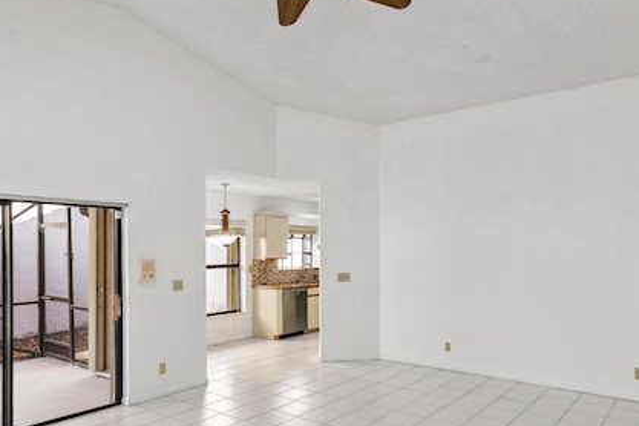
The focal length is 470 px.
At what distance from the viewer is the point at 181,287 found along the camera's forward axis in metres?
5.01

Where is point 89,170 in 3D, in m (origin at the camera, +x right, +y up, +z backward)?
(-1.99, 0.35, -4.39)

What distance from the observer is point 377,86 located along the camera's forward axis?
5.21 m

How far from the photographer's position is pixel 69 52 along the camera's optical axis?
169 inches

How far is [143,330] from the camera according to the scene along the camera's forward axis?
4.69m

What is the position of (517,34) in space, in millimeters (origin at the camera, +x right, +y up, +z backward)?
(1666, 1483, -3949)

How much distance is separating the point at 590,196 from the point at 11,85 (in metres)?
5.23

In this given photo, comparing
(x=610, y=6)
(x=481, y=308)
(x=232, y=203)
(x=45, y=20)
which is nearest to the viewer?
(x=610, y=6)

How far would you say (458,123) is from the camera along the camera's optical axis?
5.73 m

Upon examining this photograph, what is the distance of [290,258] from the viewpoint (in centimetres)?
906

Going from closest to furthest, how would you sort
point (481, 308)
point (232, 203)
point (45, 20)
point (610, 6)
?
1. point (610, 6)
2. point (45, 20)
3. point (481, 308)
4. point (232, 203)

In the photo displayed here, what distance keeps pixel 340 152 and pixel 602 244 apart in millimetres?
3333

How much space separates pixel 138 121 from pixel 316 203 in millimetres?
4761

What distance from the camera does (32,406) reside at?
14.7 ft

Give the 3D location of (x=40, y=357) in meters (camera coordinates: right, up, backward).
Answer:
(-3.44, -1.83, -6.08)

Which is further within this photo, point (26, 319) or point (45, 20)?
point (26, 319)

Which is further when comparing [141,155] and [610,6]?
[141,155]

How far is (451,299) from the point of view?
5627 mm

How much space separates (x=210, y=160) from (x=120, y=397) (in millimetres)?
2562

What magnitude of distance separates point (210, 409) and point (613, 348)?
157 inches

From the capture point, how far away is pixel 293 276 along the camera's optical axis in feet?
28.6

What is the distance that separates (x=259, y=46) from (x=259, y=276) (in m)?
4.39
